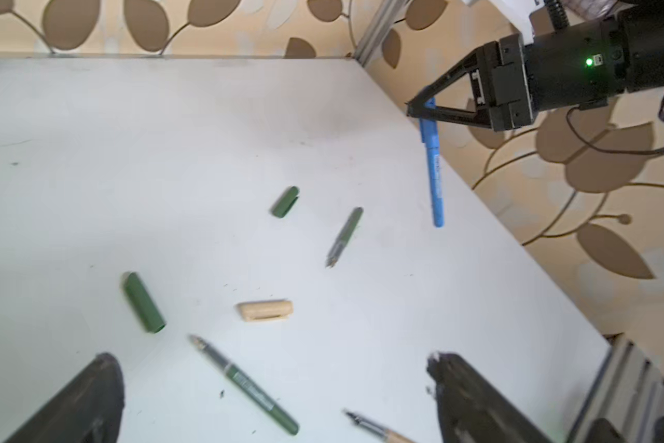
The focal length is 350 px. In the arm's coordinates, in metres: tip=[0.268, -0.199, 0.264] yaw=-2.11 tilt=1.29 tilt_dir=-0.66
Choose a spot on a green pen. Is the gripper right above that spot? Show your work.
Green pen: pixel (224, 363)
Going straight down, the gripper lands: below the picture
Offset right in the picture ~ 0.044 m
Offset up in the picture ~ 0.089 m
Picture right, in the arm's axes = (cos(yaw), sin(yaw)) = (cos(-2.11), sin(-2.11)) = (-0.513, -0.858)
Picture up, in the arm's axes = (-sin(yaw), cos(yaw)) = (0.858, -0.513)
Move = offset right * picture right + offset up * picture up = 0.044 * (-0.513, -0.858) + 0.089 * (0.858, -0.513) = (0.054, -0.083) m
Goal = tip + move = (0.268, -0.199) + (0.054, -0.083) = (0.322, -0.282) m
Length of the move = sqrt(0.054**2 + (-0.083)**2) = 0.099 m
Lined up (within 0.02 m)? 0.099 >= 0.02, so no
